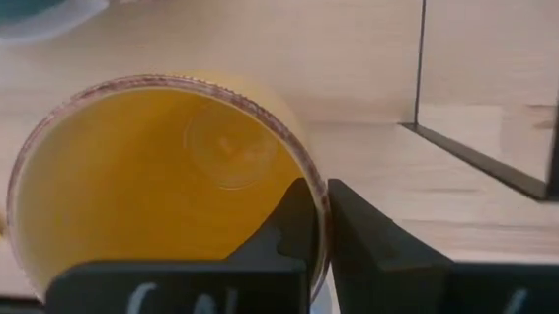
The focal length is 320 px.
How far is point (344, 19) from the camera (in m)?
0.205
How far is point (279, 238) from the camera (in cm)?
6.3
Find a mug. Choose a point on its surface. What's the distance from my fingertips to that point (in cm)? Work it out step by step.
Where the fingertips would meet: pixel (322, 191), depth ≈ 10.9 cm
Mug: pixel (160, 164), depth ≈ 15.1 cm
Ahead = object depth - fingertip depth = 15.1 - 10.9 = 4.2 cm
Right of the fingertips ≈ -7.2 cm
Down from the fingertips ≈ -0.6 cm
Distance = √(ahead² + right² + down²) = √(4.2² + (-7.2)² + (-0.6)²) = 8.4 cm
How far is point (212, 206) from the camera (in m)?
0.159
